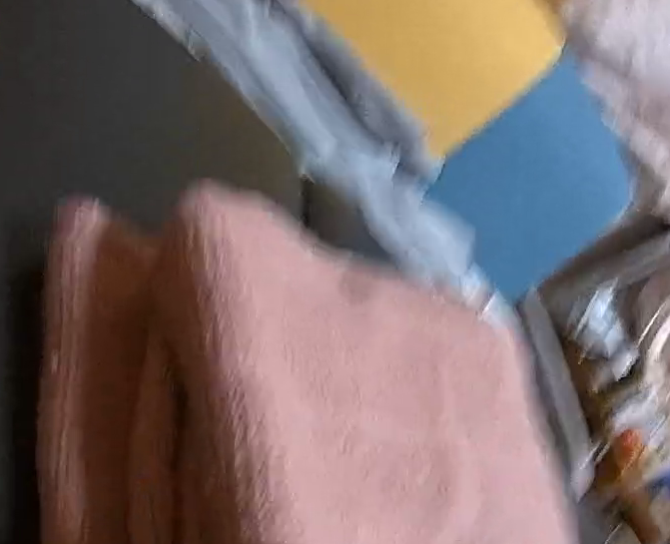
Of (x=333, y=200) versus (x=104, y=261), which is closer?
(x=104, y=261)

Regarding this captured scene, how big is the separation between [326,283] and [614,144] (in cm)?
116.5

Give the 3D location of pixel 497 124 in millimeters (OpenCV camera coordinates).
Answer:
(302, -284, 1101)

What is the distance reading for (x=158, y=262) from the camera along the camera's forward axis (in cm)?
19.7

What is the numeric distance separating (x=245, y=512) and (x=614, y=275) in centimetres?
156.8

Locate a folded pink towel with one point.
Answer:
[322,510]

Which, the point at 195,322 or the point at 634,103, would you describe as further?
the point at 634,103

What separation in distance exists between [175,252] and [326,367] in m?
0.06

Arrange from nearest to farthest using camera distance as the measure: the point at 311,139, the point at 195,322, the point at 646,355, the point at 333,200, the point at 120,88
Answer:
the point at 195,322 < the point at 120,88 < the point at 333,200 < the point at 311,139 < the point at 646,355

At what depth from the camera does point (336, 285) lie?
24.0 cm

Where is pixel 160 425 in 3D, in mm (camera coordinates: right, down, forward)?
(-51, 44, 170)

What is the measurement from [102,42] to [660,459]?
1868 mm

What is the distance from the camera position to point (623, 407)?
1.52 metres

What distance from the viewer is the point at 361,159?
938 millimetres

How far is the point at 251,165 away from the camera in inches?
16.46

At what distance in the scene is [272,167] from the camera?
45.0 cm

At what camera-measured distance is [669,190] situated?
1.30 meters

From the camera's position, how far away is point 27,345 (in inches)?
7.07
